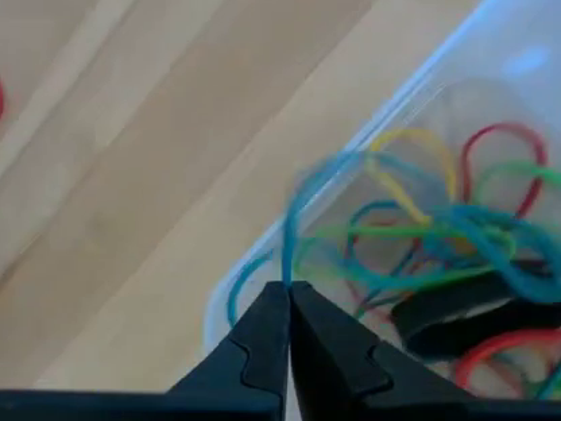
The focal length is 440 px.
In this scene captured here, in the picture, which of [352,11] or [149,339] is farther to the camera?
[149,339]

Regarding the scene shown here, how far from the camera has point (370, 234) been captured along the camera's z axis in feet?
0.61

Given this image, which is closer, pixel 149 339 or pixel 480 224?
pixel 480 224

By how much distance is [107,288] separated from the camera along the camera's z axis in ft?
0.68

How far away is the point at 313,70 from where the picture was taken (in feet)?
0.60

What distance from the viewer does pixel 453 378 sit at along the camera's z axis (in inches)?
6.42

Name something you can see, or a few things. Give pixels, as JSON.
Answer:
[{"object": "blue rubber band", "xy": [293, 213]}]

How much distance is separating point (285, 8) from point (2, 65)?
0.14 meters

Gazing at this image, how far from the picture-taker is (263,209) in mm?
192

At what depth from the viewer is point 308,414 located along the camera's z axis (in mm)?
84

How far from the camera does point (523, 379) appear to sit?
18.6cm

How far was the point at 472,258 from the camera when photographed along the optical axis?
17.0 centimetres

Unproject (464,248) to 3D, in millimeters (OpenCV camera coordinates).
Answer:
(69, 15, 173)

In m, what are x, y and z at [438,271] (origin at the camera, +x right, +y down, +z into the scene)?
(0.060, 0.024, 0.173)

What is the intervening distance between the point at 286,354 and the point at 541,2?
6.62 inches

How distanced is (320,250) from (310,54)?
0.265 feet

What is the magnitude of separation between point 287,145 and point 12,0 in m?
0.14
